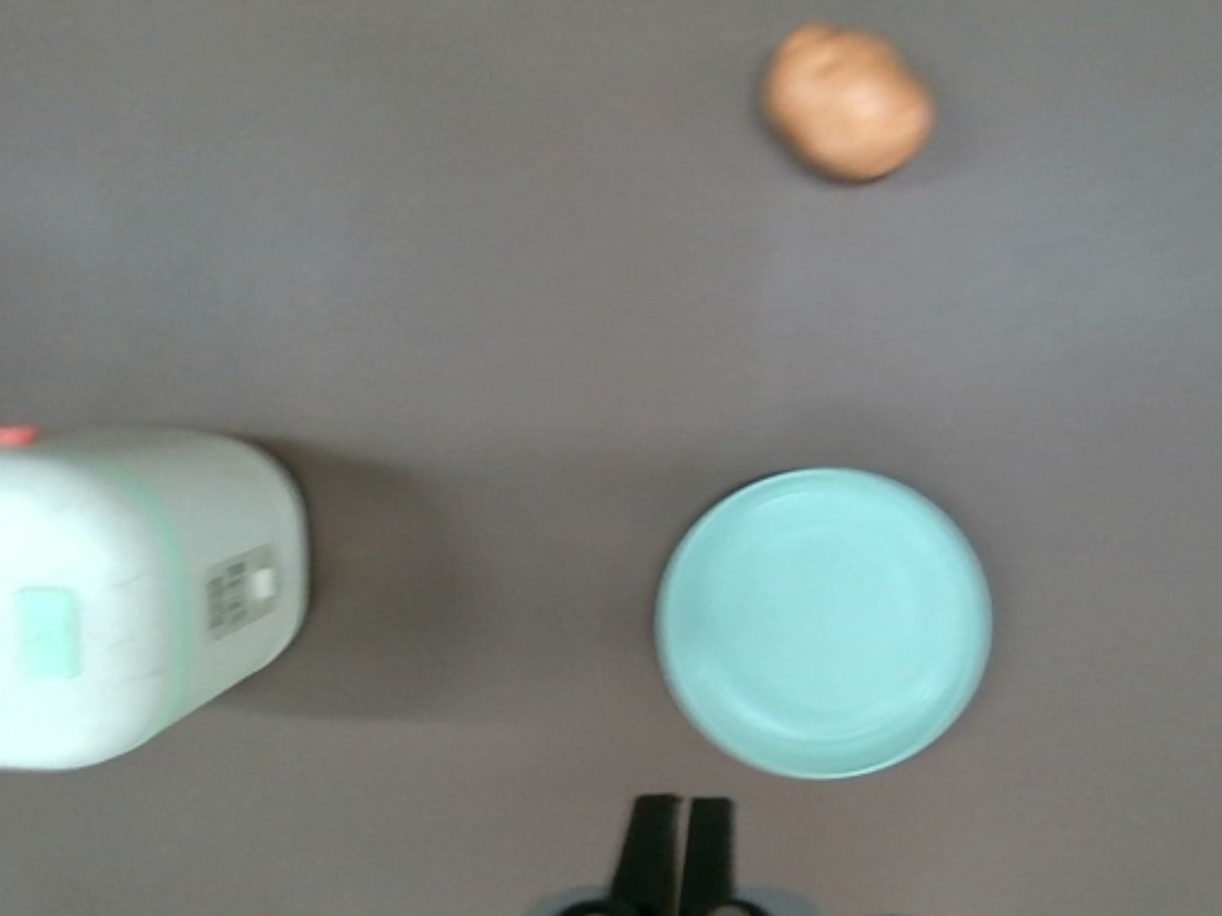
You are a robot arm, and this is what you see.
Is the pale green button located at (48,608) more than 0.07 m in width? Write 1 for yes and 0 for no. 0
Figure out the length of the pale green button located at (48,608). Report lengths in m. approximately 0.045 m
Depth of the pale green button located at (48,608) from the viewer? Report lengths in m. approximately 0.428 m
